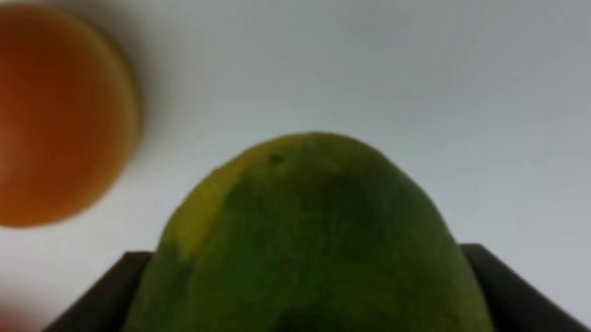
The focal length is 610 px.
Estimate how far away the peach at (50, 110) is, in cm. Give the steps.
Actual size ≈ 6.4 cm
Opposite edges: (50, 7), (50, 223)
Size in the image = 223 - 7 = 216 px
Depth = focal length × actual size / size in the image = 610 × 6.4 / 216 = 18.1 cm
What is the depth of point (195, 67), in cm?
20.8
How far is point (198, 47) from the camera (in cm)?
20.6
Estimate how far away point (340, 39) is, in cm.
20.2
